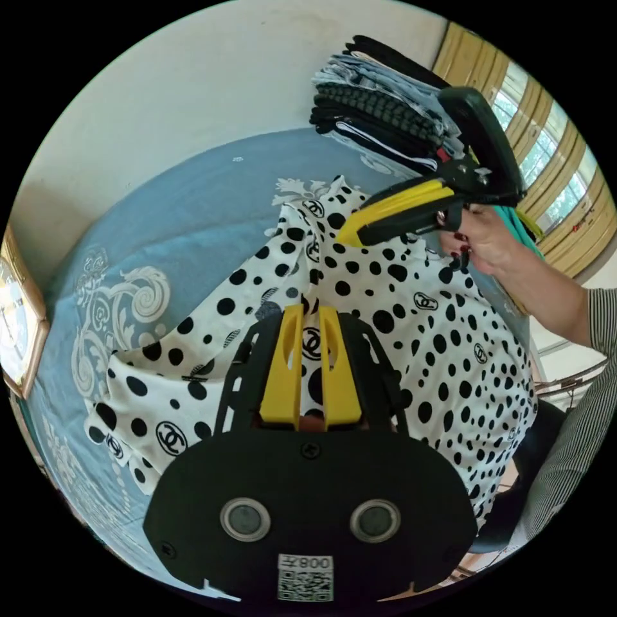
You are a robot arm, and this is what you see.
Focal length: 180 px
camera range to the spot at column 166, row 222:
24.4 cm
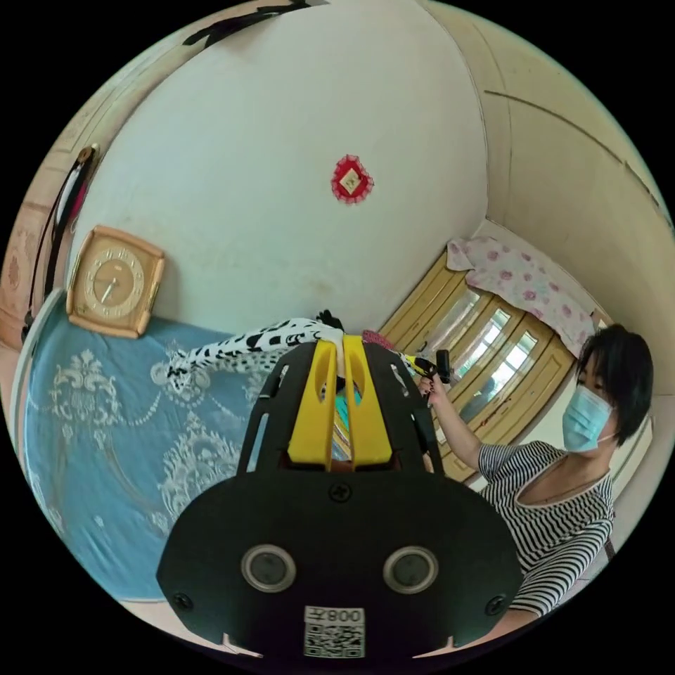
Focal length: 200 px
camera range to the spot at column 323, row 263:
133.9 cm
